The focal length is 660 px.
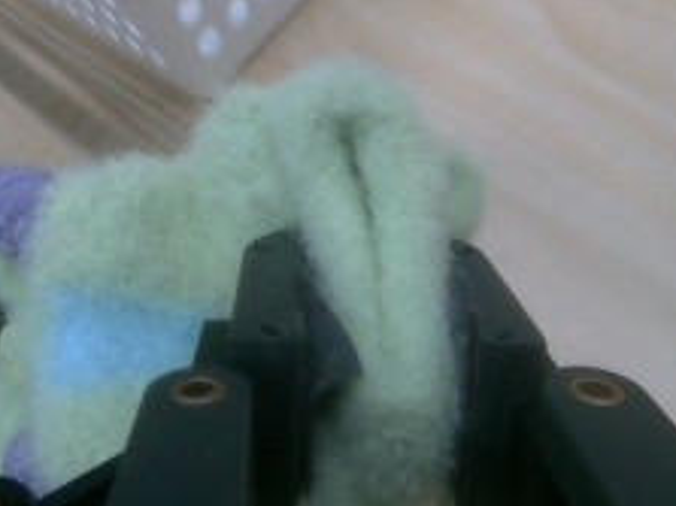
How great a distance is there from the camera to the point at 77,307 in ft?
0.300

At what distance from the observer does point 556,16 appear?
0.216 m

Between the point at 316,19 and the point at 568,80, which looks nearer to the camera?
the point at 568,80

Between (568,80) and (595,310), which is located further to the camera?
(568,80)

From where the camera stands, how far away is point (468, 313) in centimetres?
8.0

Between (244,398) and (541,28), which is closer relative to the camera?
(244,398)

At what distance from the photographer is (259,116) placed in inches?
3.69

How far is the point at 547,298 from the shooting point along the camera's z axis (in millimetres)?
178

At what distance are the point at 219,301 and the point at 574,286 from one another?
0.116 metres

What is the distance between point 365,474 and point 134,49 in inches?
8.24

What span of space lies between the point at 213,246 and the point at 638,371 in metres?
0.118

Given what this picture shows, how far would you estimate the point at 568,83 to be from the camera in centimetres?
20.4

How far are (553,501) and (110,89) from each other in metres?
0.241

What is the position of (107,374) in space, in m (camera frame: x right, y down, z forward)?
(-0.032, 0.017, 0.089)

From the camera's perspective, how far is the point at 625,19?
20.8 cm

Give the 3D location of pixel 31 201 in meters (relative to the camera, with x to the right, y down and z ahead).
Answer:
(-0.045, -0.008, 0.094)

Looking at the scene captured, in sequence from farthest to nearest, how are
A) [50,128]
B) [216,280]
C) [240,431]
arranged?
[50,128]
[216,280]
[240,431]

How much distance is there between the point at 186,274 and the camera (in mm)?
92

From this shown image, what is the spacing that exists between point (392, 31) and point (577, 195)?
0.293 ft

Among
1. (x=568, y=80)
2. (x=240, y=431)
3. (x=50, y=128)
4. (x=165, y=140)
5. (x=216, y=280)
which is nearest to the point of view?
(x=240, y=431)

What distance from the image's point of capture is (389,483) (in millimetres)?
78

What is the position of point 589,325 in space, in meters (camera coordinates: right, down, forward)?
(0.064, 0.018, 0.172)

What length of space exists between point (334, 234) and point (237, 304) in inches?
0.63
